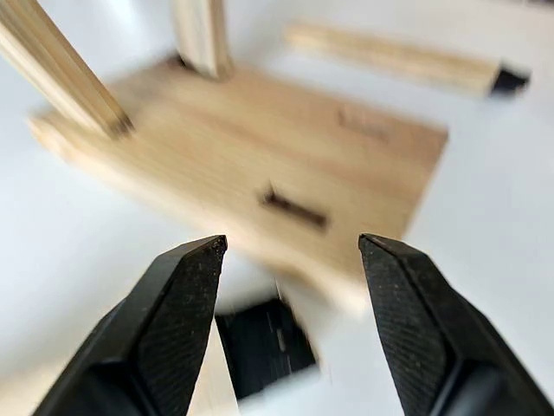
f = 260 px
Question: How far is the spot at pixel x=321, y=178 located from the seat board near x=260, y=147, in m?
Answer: I get 0.045 meters.

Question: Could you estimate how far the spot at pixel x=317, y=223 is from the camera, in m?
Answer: It's roughly 0.135 meters from the lens.

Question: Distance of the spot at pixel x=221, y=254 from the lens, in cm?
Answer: Around 9.7 centimeters.

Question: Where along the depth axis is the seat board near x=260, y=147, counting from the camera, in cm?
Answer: The seat board near x=260, y=147 sits about 16.8 centimeters away.

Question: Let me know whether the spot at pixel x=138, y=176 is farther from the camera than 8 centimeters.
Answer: Yes

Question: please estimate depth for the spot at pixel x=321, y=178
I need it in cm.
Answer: Estimated at 15.3 centimeters.

